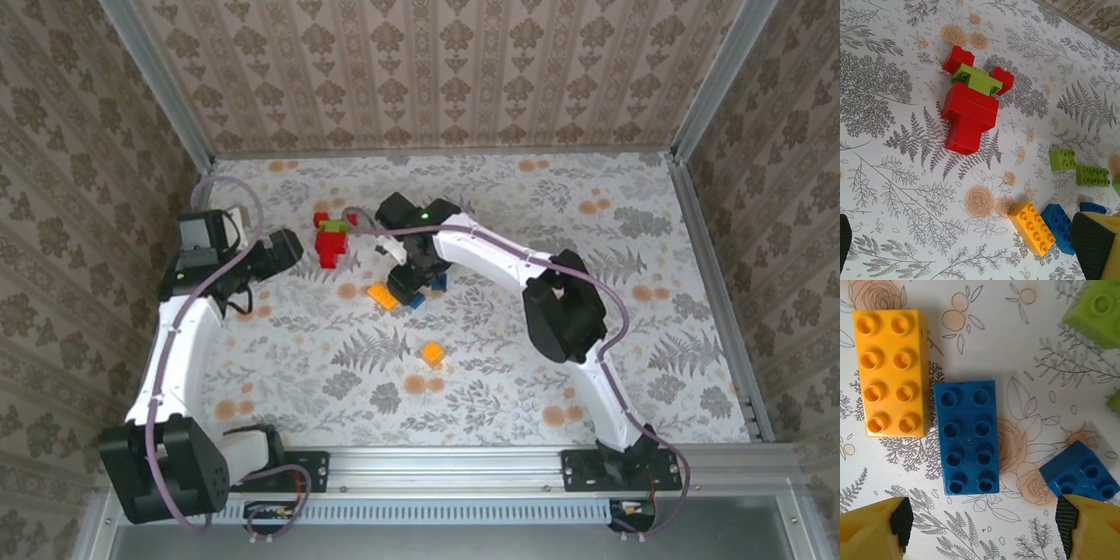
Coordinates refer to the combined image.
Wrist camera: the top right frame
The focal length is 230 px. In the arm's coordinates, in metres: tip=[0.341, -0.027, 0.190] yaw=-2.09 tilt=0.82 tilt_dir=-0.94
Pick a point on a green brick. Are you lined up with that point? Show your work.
Green brick: at (981, 82)
Spot straight below the gripper: (894, 213)
Error right in the image ≈ 0.096 m
Error up in the image ≈ 0.161 m
Image right, in the arm's axes = (cos(yaw), sin(yaw)) = (cos(-2.09), sin(-2.09)) = (-0.496, -0.868)
Image up, in the arm's axes = (-sin(yaw), cos(yaw)) = (0.868, -0.496)
Move = error right × image right + error up × image up = 0.096 × (-0.496, -0.868) + 0.161 × (0.868, -0.496) = (0.092, -0.163) m
New position = tip + move = (0.341, -0.027) + (0.092, -0.163) = (0.433, -0.190) m
Length of the move = √(0.092² + (-0.163)²) = 0.187 m
Lined up (within 0.02 m)? 0.187 ≥ 0.02, so no
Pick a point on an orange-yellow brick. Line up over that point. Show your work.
Orange-yellow brick: at (1032, 227)
Spot straight below the gripper: (894, 213)
Error right in the image ≈ 0.172 m
Error up in the image ≈ -0.021 m
Image right, in the arm's axes = (cos(yaw), sin(yaw)) = (cos(-2.09), sin(-2.09)) = (-0.496, -0.868)
Image up, in the arm's axes = (-sin(yaw), cos(yaw)) = (0.868, -0.496)
Move = error right × image right + error up × image up = 0.172 × (-0.496, -0.868) + (-0.021) × (0.868, -0.496) = (-0.104, -0.139) m
New position = tip + move = (0.341, -0.027) + (-0.104, -0.139) = (0.237, -0.166) m
Length of the move = √((-0.104)² + (-0.139)²) = 0.174 m
Lined up already (within 0.02 m)? 0.174 ≥ 0.02, so no
